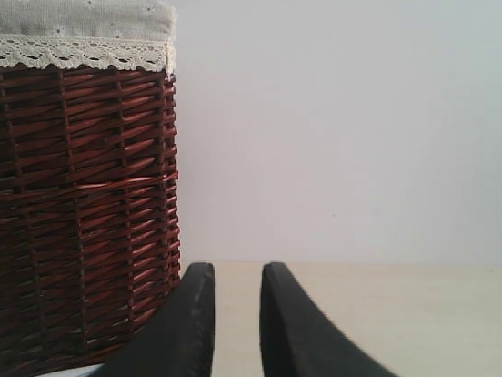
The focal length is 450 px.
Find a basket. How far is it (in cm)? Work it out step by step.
Location: (62, 229)
Endpoints: (62, 67), (62, 369)
Apparent span = 369 - 67 = 302 px
Real span ≈ 24.8 cm
Distance = focal length * real span / apparent span = 450 * 24.8 / 302 = 37.0 cm
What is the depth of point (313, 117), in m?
0.585
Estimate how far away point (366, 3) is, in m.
0.535
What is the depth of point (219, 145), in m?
0.603
